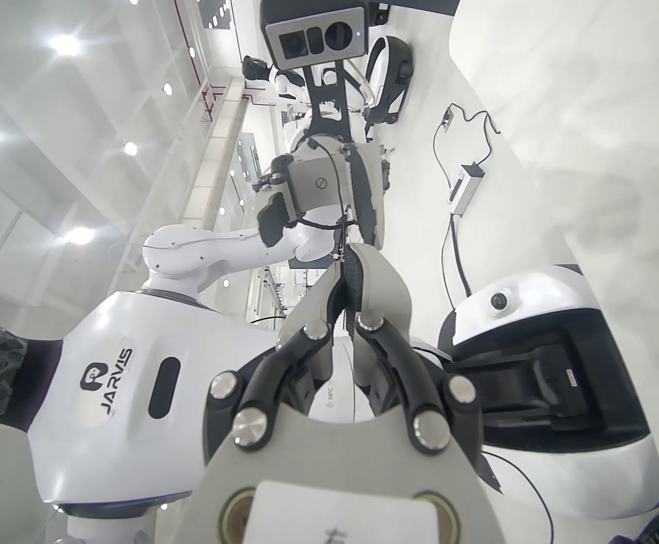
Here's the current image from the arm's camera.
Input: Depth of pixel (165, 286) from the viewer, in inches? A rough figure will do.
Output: Approx. 16 in
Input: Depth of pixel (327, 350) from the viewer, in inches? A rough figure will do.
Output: Approx. 3 in
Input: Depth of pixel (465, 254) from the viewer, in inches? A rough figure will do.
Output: Approx. 52 in
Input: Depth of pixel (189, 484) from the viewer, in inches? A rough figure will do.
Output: Approx. 11 in
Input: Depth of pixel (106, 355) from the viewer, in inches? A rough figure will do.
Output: Approx. 11 in
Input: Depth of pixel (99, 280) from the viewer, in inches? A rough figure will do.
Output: Approx. 131 in
